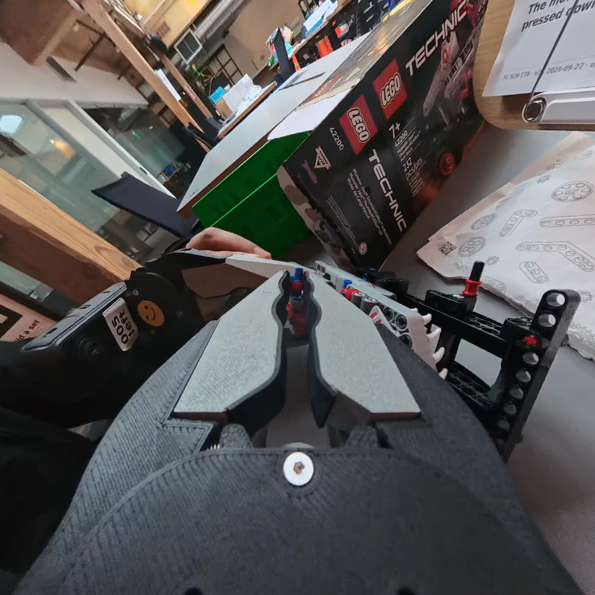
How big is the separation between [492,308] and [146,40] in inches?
294.22

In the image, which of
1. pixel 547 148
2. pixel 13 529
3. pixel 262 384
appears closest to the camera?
pixel 262 384

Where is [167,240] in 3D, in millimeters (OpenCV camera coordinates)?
(-2342, -1030, 4497)

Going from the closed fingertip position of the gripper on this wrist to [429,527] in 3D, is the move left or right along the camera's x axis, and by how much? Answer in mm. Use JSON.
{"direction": "right", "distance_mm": 23}

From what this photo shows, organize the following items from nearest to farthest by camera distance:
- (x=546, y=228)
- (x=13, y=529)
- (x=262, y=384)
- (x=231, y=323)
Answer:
(x=262, y=384) → (x=231, y=323) → (x=546, y=228) → (x=13, y=529)

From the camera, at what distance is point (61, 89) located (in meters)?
3.708

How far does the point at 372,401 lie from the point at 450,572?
0.106 ft

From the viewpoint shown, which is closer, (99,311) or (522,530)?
(522,530)

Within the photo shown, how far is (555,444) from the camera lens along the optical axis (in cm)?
12.2

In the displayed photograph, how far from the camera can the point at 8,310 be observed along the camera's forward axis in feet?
2.038

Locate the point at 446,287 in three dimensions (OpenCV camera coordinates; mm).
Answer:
(121, -8, 203)

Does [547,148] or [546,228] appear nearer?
[546,228]

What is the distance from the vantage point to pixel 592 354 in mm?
128

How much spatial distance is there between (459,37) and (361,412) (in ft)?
1.080

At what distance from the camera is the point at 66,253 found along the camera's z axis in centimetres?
80.8

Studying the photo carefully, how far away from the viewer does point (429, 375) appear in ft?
0.244

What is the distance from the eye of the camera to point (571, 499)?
0.360 ft

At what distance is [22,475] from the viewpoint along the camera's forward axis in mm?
278

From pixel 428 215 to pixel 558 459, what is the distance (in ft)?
0.711

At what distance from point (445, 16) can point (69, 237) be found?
1.078 m

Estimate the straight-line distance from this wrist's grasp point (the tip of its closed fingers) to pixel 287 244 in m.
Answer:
0.242

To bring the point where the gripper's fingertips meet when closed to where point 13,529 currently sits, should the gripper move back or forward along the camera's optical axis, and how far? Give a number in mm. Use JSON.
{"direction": "forward", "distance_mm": 101}

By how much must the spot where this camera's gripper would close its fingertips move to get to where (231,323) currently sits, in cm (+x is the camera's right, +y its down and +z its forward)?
(-2.4, 2.4, -5.8)

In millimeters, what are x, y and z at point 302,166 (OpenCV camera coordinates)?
(4, -97, 185)

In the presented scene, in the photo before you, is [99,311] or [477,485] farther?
[99,311]

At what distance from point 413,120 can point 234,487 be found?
11.29 inches

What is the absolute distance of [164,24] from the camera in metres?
4.867
